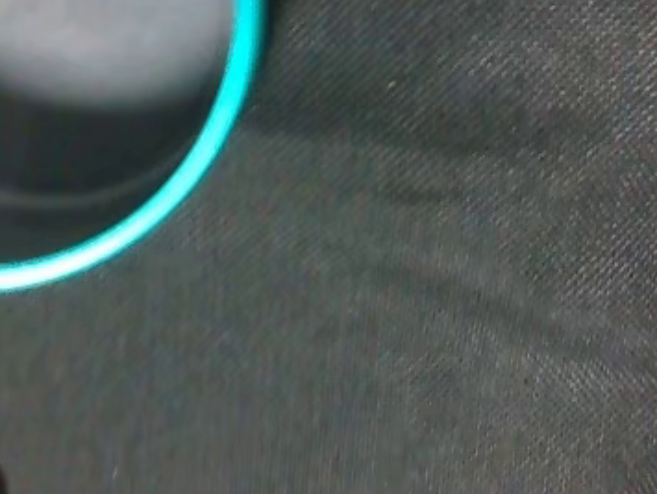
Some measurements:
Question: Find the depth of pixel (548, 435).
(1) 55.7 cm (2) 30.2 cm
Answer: 2

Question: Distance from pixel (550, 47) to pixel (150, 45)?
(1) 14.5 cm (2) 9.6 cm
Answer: 2

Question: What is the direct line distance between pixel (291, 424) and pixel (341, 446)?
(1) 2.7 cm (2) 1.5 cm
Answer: 2

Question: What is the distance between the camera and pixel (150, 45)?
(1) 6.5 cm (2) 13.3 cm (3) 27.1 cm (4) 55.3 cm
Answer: 3

